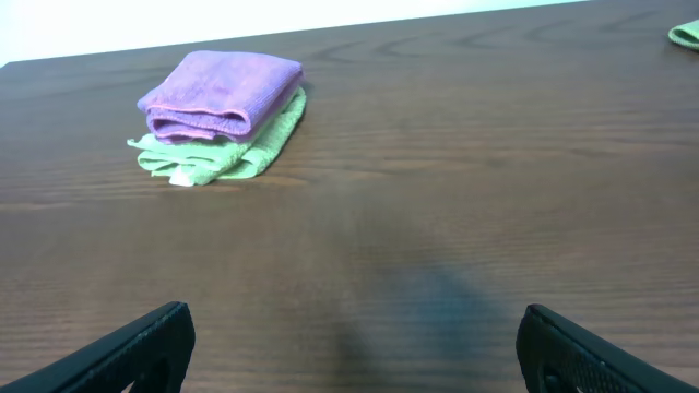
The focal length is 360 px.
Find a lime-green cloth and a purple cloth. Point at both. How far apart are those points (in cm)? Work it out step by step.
Lime-green cloth: pixel (198, 162), depth ≈ 31.0 cm
Purple cloth: pixel (226, 88), depth ≈ 31.0 cm
Offset across the image ≈ 6.9 cm
Depth offset = 31.0 - 31.0 = 0.0 cm
Total distance = sqrt(offset across the image^2 + depth offset^2) = sqrt(6.9^2 + 0.0^2) = 6.9 cm
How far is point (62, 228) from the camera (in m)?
0.30
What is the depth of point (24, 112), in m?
0.45
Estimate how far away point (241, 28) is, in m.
0.56
